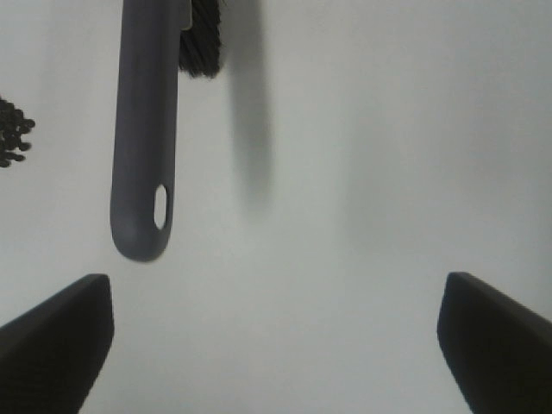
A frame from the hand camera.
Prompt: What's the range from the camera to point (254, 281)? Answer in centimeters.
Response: About 35.4 cm from the camera.

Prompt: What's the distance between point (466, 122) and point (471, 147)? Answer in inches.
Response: It's about 0.8 in.

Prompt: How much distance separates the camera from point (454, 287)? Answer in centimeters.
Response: It's about 11.3 cm away.

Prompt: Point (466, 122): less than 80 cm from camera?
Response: Yes

